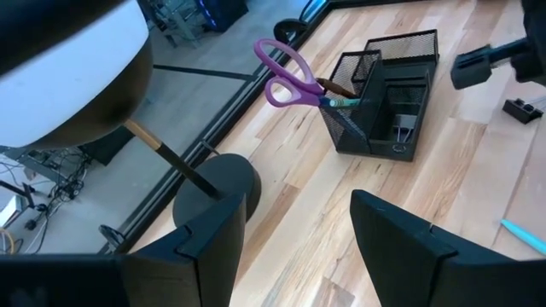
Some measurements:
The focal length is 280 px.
Asked which side of the purple scissors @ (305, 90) the black clip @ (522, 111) is on, which answer would be a lie, right or left? Answer: Left
Is it untrue that the black clip is not right of the purple scissors? Answer: Yes
